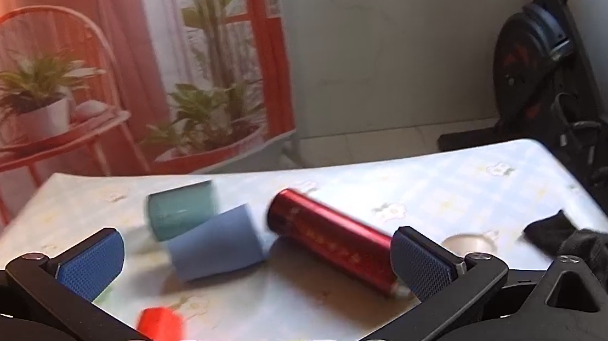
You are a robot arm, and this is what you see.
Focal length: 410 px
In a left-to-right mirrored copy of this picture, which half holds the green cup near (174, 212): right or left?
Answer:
Right.
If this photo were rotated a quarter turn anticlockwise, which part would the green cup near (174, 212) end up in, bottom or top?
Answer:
Bottom.
